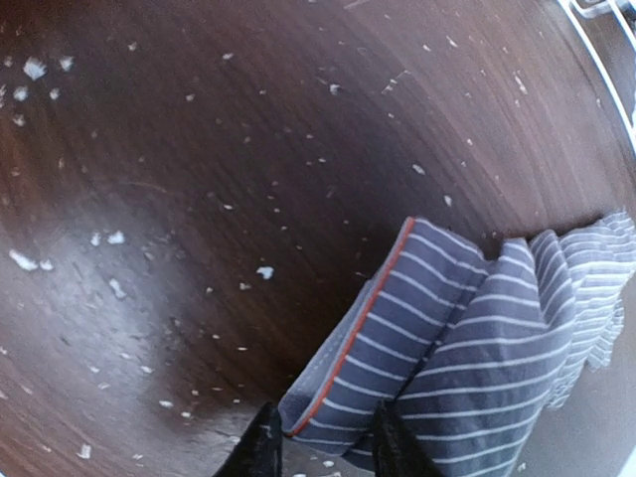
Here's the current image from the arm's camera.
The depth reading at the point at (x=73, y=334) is 88 mm.
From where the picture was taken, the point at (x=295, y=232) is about 112 mm away.
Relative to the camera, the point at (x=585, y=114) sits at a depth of 174 mm.
